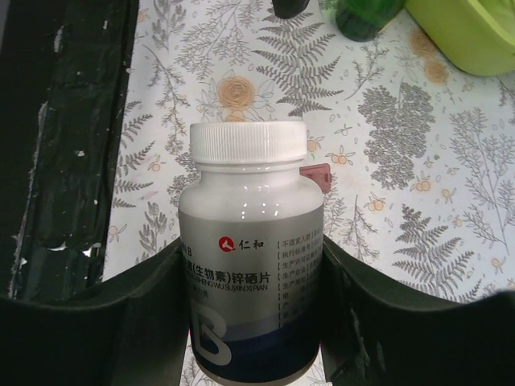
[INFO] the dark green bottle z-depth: 33.9 centimeters
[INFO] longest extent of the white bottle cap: 3.6 centimeters
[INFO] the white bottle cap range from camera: 9.2 centimeters
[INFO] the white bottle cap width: 1.2 centimeters
